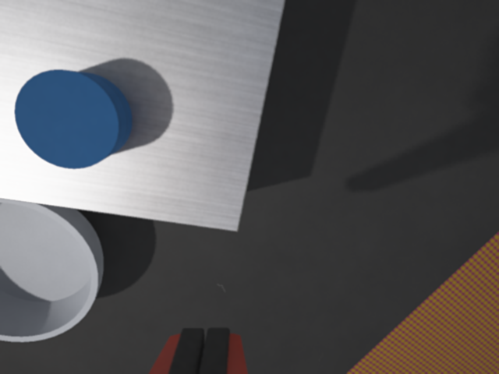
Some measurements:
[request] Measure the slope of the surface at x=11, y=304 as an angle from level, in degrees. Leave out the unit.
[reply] 67
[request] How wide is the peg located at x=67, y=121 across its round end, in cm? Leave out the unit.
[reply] 2.6
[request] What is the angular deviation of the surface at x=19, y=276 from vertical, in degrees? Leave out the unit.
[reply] 90
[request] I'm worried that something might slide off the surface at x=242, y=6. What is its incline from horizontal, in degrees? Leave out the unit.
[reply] 0
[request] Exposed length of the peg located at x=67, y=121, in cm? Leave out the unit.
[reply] 1.5
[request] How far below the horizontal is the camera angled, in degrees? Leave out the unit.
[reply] 72
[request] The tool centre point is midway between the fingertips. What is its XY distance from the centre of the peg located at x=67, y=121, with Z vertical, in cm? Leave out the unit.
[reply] 6.5
